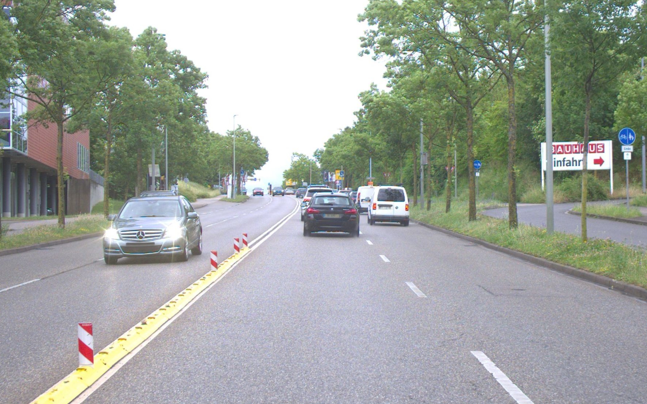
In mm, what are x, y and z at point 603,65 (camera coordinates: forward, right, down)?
(25970, 5808, -2811)

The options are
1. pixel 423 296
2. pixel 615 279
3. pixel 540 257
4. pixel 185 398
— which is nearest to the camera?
pixel 185 398

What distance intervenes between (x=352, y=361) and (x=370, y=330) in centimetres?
231

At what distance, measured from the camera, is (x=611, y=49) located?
2667 cm

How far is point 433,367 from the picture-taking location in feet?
35.8

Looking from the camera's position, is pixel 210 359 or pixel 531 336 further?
pixel 531 336

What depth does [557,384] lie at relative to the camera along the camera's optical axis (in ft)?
33.7

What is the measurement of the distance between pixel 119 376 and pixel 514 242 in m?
24.7

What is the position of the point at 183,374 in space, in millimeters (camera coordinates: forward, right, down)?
(10364, -1154, 1415)

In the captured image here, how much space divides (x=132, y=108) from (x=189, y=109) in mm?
3341

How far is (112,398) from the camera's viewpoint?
30.5 feet

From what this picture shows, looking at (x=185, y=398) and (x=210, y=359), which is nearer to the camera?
(x=185, y=398)

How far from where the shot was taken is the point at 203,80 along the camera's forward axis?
66350 mm

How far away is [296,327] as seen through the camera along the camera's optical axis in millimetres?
13876

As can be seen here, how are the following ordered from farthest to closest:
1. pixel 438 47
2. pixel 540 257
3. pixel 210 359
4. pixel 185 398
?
pixel 438 47 > pixel 540 257 > pixel 210 359 > pixel 185 398

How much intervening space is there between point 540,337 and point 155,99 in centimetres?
4362

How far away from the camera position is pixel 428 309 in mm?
16375

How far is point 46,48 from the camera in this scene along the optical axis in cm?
3597

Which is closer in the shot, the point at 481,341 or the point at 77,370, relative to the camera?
the point at 77,370

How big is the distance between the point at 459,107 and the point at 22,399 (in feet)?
159

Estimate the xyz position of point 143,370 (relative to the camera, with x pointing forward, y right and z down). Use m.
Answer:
(10.55, -1.51, 1.40)

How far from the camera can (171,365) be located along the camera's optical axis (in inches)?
423

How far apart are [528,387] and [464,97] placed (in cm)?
3740
